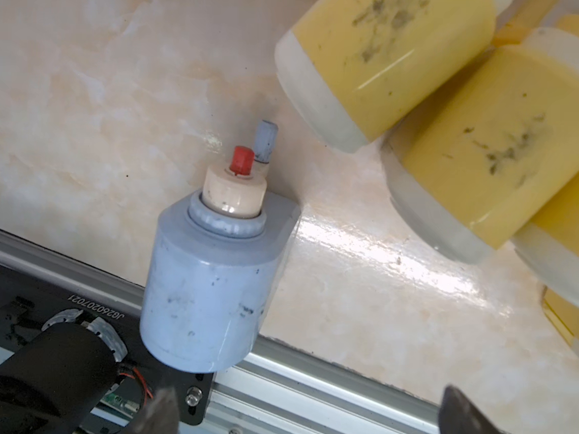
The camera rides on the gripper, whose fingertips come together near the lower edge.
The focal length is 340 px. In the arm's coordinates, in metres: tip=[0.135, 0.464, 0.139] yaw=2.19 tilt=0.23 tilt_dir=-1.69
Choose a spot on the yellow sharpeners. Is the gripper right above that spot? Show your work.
Yellow sharpeners: pixel (503, 147)
Going straight down, the gripper lands at: (346, 242)
Offset right in the picture ≈ 0.052 m
Offset up in the picture ≈ 0.065 m
Picture right, in the arm's axes = (cos(yaw), sin(yaw)) = (cos(2.19), sin(2.19)) = (-0.580, 0.814)
Picture up, in the arm's axes = (-sin(yaw), cos(yaw)) = (-0.814, -0.580)
Move = offset right × picture right + offset up × picture up = 0.052 × (-0.580, 0.814) + 0.065 × (-0.814, -0.580) = (-0.083, 0.005) m
New position = tip + move = (0.135, 0.464) + (-0.083, 0.005) = (0.052, 0.469) m
Length of the move = √((-0.083)² + 0.005²) = 0.083 m
Lined up (within 0.02 m)? 0.083 ≥ 0.02, so no
